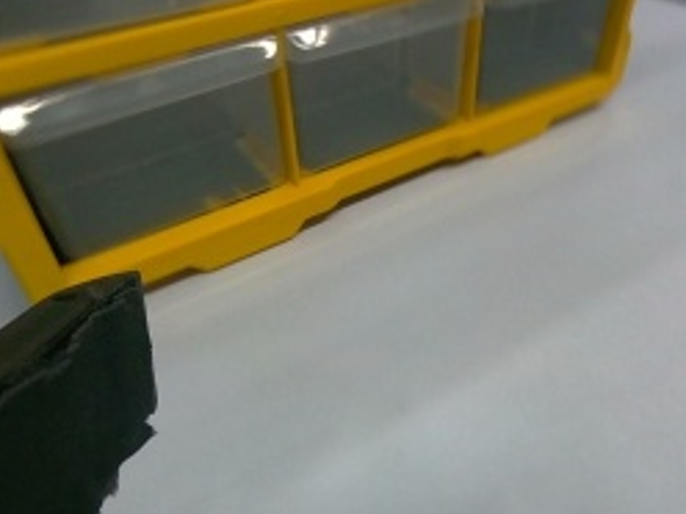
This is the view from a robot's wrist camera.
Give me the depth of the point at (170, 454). 0.234 m
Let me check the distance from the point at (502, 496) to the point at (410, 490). 0.033 m
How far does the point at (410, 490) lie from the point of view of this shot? 0.216 m
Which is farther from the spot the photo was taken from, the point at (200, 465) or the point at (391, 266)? The point at (391, 266)
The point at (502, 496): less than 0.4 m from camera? Yes
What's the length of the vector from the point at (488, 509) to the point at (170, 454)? 0.122 m
